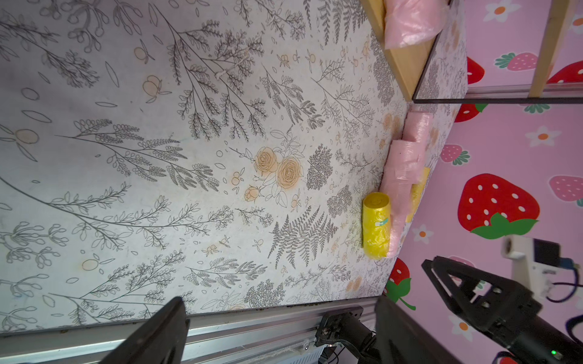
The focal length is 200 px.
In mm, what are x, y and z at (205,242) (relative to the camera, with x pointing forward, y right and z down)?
(207, -80, 51)

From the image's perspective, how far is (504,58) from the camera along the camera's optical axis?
0.554 m

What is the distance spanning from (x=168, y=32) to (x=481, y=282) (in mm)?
429

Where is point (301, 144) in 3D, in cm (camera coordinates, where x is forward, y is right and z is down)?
(25.7, 2.2, -5.2)

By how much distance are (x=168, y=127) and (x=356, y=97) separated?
25.7 cm

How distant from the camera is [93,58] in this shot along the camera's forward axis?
0.125 metres

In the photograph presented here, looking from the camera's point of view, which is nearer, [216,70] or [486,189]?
[216,70]

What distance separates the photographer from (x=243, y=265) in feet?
0.813

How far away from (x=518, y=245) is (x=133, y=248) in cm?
47.3

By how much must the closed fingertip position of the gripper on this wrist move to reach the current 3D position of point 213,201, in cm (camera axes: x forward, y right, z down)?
(10.6, -7.0, -3.9)

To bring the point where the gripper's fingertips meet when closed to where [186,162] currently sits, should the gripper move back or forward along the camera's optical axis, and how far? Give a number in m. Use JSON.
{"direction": "forward", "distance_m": 0.080}

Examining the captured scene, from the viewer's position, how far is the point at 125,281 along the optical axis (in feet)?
0.556

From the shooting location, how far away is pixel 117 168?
0.482 ft

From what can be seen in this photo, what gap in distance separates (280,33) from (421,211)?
72.3 centimetres

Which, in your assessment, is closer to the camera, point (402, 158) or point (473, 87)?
point (402, 158)

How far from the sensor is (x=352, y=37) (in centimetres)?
26.3

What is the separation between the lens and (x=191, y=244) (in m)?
0.198

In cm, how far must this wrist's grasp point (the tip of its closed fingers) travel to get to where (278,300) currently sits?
24.4

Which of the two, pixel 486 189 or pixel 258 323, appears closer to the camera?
pixel 258 323

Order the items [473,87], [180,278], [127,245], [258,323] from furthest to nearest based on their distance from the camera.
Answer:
[473,87] → [258,323] → [180,278] → [127,245]

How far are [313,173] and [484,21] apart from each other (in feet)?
2.022

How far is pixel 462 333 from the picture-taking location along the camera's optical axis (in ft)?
1.823

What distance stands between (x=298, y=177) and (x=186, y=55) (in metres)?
0.168

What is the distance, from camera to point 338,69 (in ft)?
0.860

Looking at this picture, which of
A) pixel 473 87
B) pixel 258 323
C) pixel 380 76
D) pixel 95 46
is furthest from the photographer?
pixel 473 87

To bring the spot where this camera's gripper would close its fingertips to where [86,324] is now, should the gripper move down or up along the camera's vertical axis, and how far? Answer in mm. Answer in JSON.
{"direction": "down", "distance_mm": 50}

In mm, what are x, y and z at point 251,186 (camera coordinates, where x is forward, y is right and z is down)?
(225, -36, -2)
